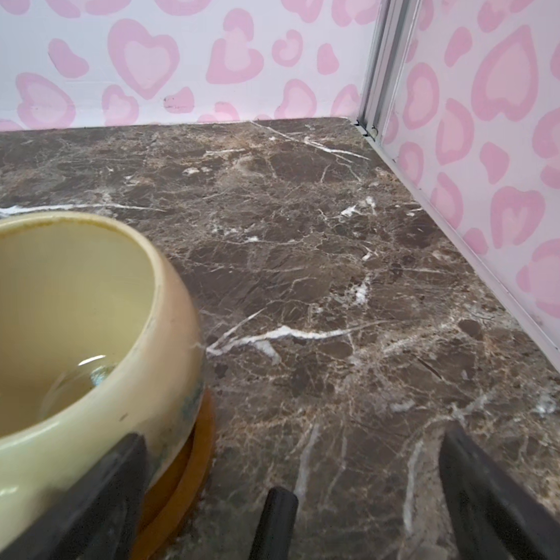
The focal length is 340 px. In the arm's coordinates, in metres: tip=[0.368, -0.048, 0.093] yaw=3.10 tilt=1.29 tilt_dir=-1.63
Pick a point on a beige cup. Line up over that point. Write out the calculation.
Beige cup: pixel (8, 330)
Going straight down, the gripper lands at: (280, 520)
Gap right in the picture: about -0.118 m
Gap up in the picture: about 0.049 m
Picture right, in the arm's axes = (cos(yaw), sin(yaw)) = (cos(3.10), sin(3.10)) = (-0.999, 0.042)
Picture up, in the arm's axes = (-sin(yaw), cos(yaw)) = (-0.042, -0.999)
Move = gap right * picture right + gap up * picture up = -0.118 * (-0.999, 0.042) + 0.049 * (-0.042, -0.999) = (0.116, -0.054) m
Goal = tip + move = (0.368, -0.048) + (0.116, -0.054) = (0.484, -0.102) m
Distance to move = sqrt(0.116^2 + (-0.054)^2) = 0.128 m
Lined up before moving (within 0.02 m)? 0.128 >= 0.02, so no
